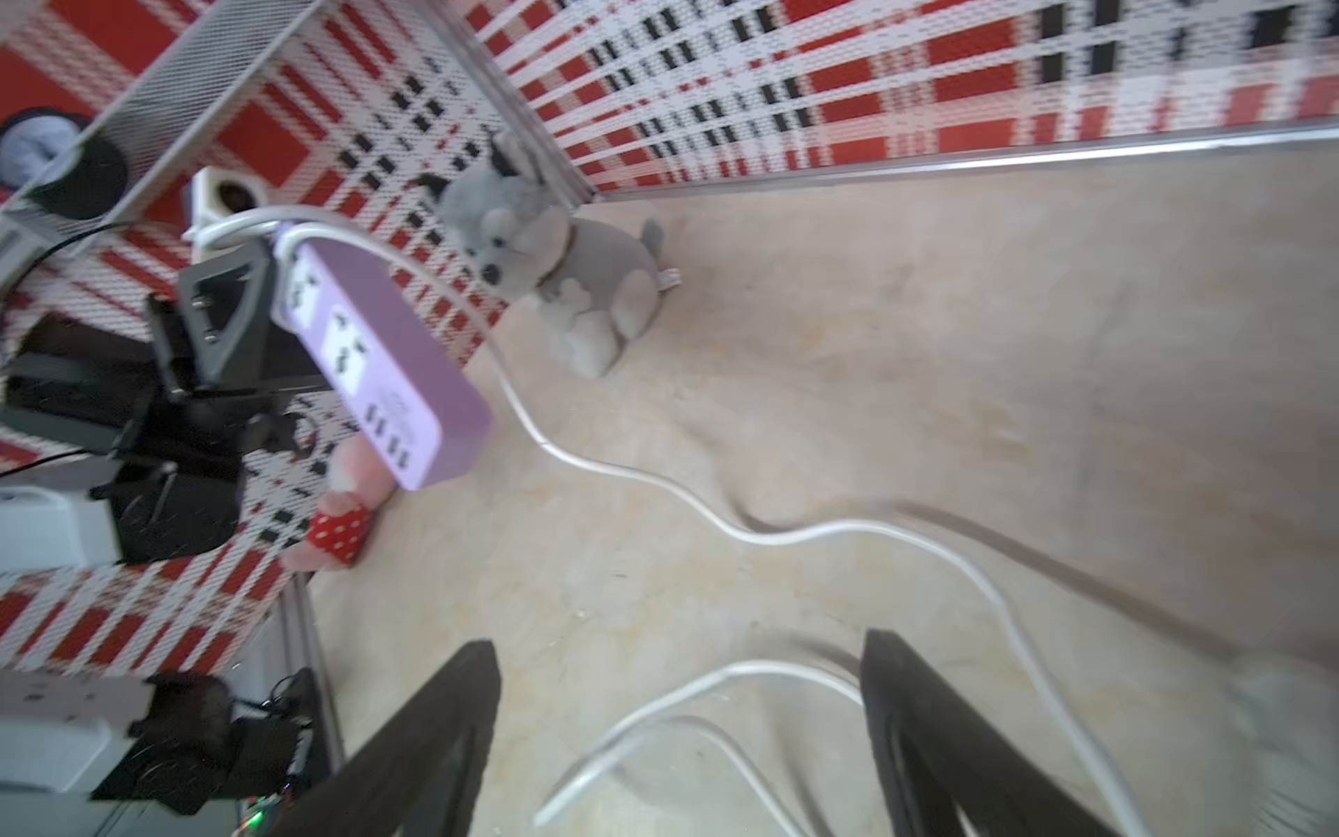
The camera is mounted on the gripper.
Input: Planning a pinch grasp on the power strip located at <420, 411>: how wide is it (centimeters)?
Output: approximately 5.8 centimeters
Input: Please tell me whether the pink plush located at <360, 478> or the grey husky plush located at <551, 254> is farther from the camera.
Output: the pink plush
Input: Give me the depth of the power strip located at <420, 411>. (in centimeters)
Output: approximately 22.5 centimeters
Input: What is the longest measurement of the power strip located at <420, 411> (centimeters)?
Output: approximately 14.1 centimeters
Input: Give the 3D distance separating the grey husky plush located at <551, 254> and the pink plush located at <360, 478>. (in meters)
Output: approximately 0.420 meters
